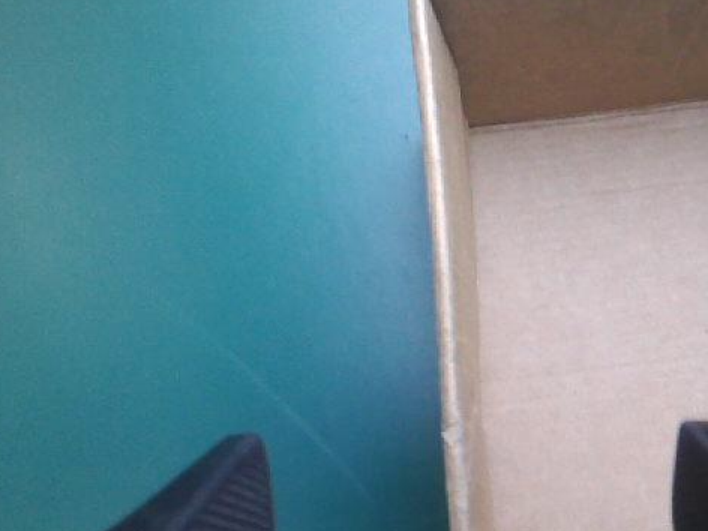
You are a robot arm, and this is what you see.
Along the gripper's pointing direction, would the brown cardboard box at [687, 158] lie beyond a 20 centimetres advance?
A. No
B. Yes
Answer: A
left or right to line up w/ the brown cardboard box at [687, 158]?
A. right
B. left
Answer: A
